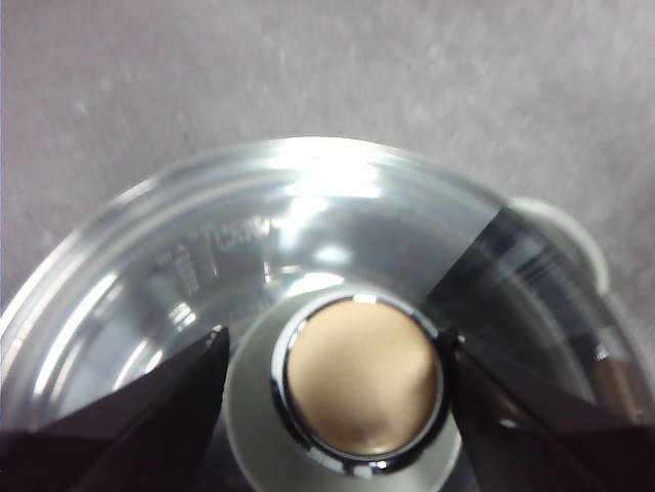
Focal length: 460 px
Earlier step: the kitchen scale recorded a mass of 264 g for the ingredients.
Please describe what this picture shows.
The picture shows a round, shiny lid with a metal-rimmed, tan-topped knob between dark gripper fingers, above a greyish-brown surface.

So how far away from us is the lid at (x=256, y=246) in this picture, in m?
0.225

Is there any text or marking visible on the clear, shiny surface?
Yes, faint lettering is visible on the clear, shiny surface.

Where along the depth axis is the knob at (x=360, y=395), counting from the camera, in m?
0.116

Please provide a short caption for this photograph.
Close view of a shiny lid and its knob

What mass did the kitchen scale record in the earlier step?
The kitchen scale recorded a mass of 264 g.

